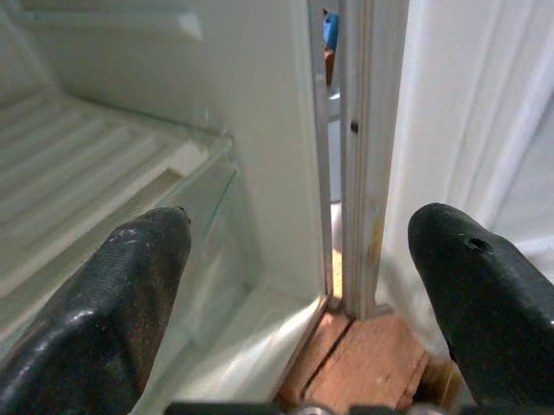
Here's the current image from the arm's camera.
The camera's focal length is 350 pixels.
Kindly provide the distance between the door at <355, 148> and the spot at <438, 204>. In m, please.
0.180
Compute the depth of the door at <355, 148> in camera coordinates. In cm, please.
27.0
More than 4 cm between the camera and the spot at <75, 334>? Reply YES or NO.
YES
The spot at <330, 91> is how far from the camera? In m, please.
0.252
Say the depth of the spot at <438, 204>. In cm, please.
9.6
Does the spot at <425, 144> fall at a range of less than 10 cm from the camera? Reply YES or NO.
NO
